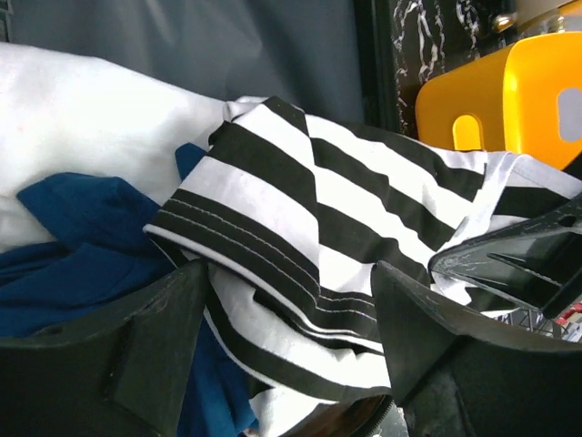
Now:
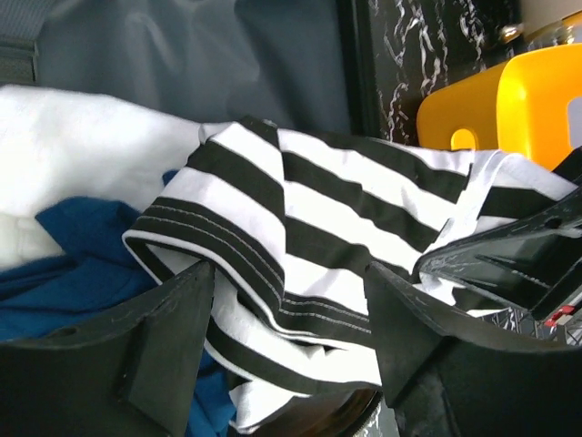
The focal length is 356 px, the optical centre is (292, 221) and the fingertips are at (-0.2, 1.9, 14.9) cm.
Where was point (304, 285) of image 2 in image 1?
[339, 280]
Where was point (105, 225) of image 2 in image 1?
[104, 205]
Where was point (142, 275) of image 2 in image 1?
[145, 265]
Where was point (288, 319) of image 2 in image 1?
[326, 316]
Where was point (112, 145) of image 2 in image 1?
[108, 114]
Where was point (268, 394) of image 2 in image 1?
[293, 402]
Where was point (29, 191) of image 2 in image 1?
[8, 165]
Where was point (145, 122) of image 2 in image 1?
[146, 90]
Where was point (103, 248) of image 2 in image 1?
[101, 233]
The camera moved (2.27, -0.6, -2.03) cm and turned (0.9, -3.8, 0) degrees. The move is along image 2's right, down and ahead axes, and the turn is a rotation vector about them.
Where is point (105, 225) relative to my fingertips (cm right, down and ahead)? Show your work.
In image 1: (104, 205)
Lens distortion: small
Corrected for the turn = (104, 205) rotated by (-0.9, 3.8, 0) degrees = (133, 211)
Shift in x = 133 - 105 = 28 px
Pixels from centre = 133 - 292 = -159 px
Depth = (focal length * move right - pixels from centre * move ahead) / shift = (356 * 2.27 - (-159) * (-2.03)) / 28 = (808.12 - 322.77) / 28 = 485.35 / 28 = 17.3 cm
Right of the camera = (x - centre x) * depth / focal length = (105 - 292) * 17.3 / 356 = -9.1 cm
Down from the camera = (y - centre y) * depth / focal length = (225 - 221) * 17.3 / 356 = 0.2 cm
Offset = (right, down, depth) - fingertips = (-9.1, 0.2, 17.3) - (-0.2, 1.9, 14.9) = (-8.9, -1.7, 2.4) cm
Is that point where the fingertips would close? no
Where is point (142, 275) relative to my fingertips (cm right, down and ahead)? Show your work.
In image 1: (145, 265)
Lens distortion: small
Corrected for the turn = (145, 265) rotated by (-0.9, 3.8, 0) degrees = (172, 270)
Shift in x = 172 - 142 = 30 px
Pixels from centre = 172 - 292 = -120 px
Depth = (focal length * move right - pixels from centre * move ahead) / shift = (356 * 2.27 - (-120) * (-2.03)) / 30 = (808.12 - 243.6) / 30 = 564.52 / 30 = 18.8 cm
Right of the camera = (x - centre x) * depth / focal length = (142 - 292) * 18.8 / 356 = -7.9 cm
Down from the camera = (y - centre y) * depth / focal length = (275 - 221) * 18.8 / 356 = 2.9 cm
Offset = (right, down, depth) - fingertips = (-7.9, 2.9, 18.8) - (-0.2, 1.9, 14.9) = (-7.7, 1.0, 3.9) cm
Is that point where the fingertips would close? no
